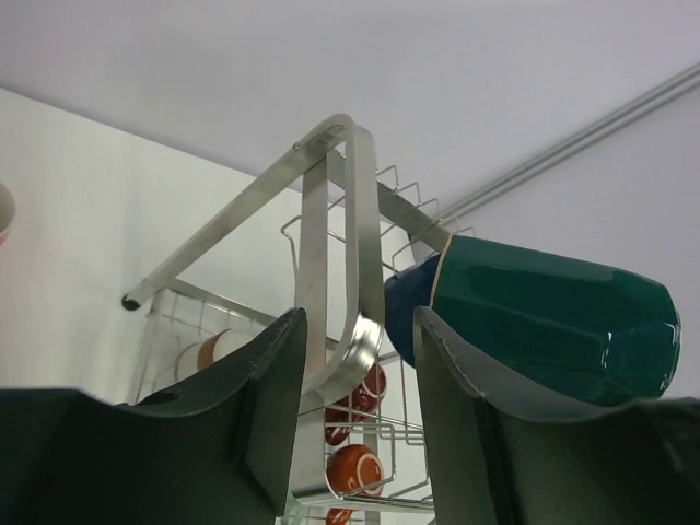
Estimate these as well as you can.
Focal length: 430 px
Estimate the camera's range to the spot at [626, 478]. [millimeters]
36
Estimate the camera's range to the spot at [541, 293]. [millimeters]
200
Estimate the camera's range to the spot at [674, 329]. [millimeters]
186
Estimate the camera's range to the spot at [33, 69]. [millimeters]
531
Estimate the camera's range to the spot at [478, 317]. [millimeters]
204
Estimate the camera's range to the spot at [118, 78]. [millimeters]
567
